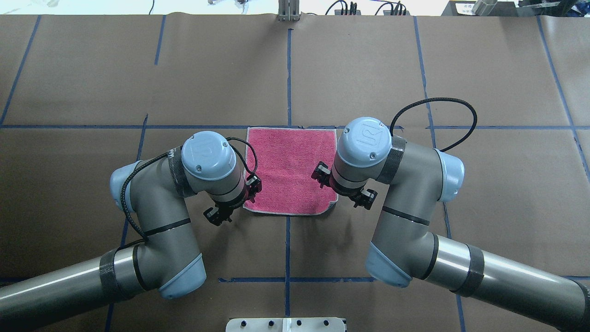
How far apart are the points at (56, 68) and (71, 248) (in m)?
0.549
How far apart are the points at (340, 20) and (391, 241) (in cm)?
79.5
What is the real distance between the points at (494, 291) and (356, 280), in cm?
33.8
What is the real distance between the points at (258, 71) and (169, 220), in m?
0.602
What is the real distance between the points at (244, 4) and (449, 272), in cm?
112.0
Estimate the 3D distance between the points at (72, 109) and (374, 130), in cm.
87.4
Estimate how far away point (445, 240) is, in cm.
49.6
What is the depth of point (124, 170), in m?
0.500
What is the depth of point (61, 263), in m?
0.763
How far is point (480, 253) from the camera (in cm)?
48.6
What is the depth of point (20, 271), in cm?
75.5
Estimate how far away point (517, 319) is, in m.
0.729
